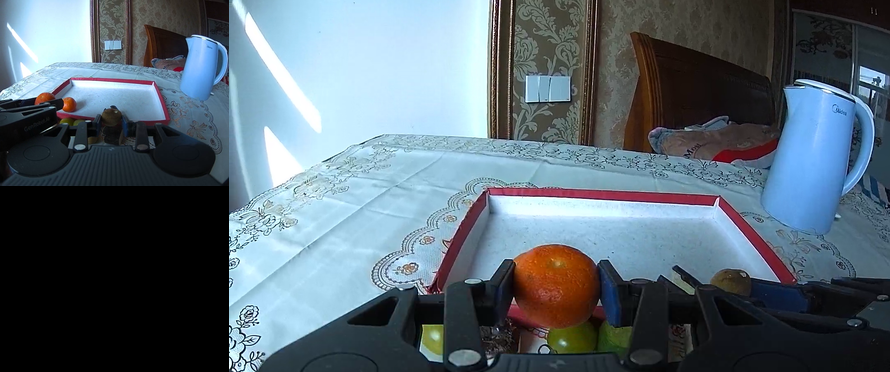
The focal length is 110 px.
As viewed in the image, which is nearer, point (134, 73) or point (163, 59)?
point (134, 73)

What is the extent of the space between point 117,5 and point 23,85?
1.05 metres

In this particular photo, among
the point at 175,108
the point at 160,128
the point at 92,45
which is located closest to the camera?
the point at 160,128

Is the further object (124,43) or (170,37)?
(170,37)

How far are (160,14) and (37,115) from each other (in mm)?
1626

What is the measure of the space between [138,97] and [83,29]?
84.2 centimetres

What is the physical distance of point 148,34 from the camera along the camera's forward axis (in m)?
1.05

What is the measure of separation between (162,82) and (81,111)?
0.35 m

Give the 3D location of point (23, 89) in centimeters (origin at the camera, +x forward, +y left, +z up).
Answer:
(39.7, 43.3, 0.4)

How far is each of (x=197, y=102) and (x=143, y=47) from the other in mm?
1065

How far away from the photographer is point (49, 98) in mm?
153

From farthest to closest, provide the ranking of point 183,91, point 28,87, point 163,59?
point 163,59
point 28,87
point 183,91

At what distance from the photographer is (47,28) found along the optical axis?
73.2 cm

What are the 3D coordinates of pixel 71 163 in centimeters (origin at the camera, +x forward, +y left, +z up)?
(4.1, 2.0, -3.6)

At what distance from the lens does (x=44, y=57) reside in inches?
33.17

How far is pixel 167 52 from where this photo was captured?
3.949ft

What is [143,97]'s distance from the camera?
1.073 feet

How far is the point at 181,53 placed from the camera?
1349mm

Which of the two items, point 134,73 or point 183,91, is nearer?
point 183,91

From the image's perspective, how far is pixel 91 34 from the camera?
2.780ft

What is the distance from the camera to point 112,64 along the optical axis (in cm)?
66.8

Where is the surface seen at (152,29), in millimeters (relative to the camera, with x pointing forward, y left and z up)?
(1052, -491, 720)

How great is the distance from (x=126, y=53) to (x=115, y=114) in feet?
3.41
